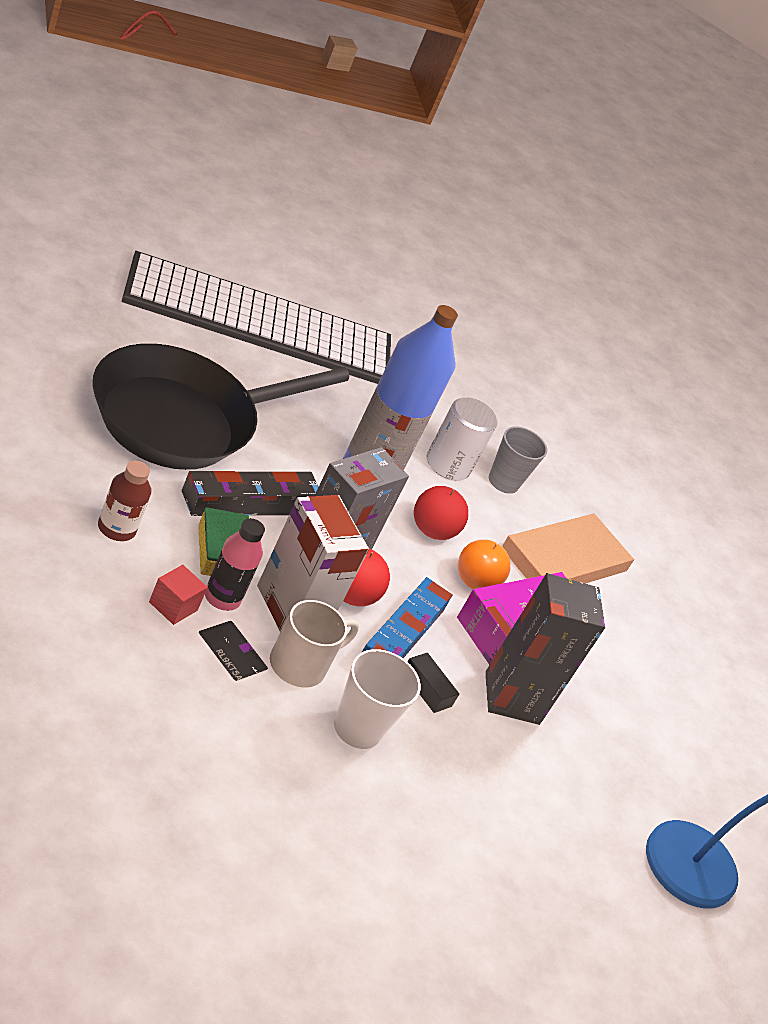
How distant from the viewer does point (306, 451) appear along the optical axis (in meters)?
2.375

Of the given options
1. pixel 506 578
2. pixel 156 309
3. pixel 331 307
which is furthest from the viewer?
pixel 331 307

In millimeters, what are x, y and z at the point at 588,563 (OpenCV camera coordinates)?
(301, 76, 2382)

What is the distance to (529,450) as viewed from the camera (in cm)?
248.1

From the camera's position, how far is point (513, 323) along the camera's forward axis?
2.836 meters

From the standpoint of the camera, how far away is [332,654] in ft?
6.596

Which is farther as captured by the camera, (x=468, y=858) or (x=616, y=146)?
(x=616, y=146)

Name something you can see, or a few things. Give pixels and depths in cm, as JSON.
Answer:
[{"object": "can", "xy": [461, 438], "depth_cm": 239.5}]

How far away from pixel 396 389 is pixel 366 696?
0.502 meters

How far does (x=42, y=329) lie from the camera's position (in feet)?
7.725

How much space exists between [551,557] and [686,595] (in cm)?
24.5

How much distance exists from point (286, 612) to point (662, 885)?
22.93 inches

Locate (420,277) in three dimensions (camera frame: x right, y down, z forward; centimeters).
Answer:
(6.4, -41.1, 283.3)

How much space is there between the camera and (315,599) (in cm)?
204.3

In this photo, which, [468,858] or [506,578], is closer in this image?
[468,858]

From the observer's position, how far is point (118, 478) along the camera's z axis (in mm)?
2062

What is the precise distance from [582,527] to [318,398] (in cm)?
44.8

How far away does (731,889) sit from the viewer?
203.2cm
